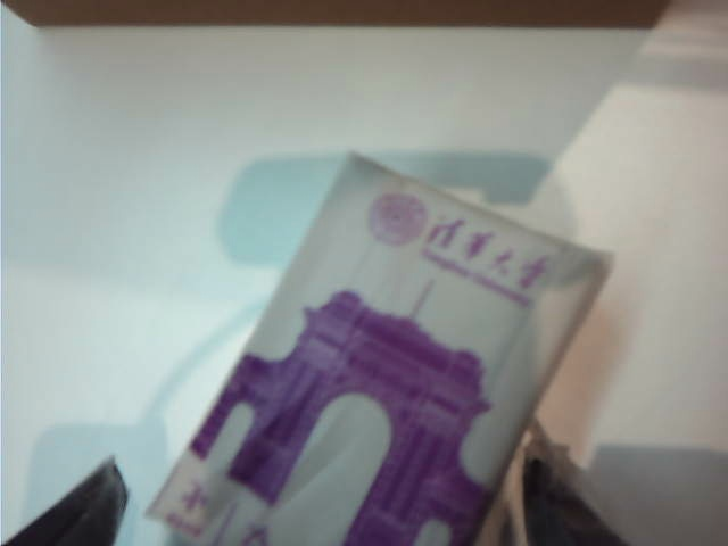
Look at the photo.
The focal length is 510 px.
Nearer to camera: the surface at (443, 507), or the surface at (149, 129)?

the surface at (443, 507)

I need to know which is nearer the camera, the surface at (345, 365) or the surface at (478, 112).

the surface at (345, 365)

Give me the depth of the pack @ (393, 398).

approx. 8.6 cm

Camera-to-surface at (339, 348) range?

approx. 8.9 cm

How far away from the viewer does the surface at (328, 510) sit?

approx. 8.3 cm

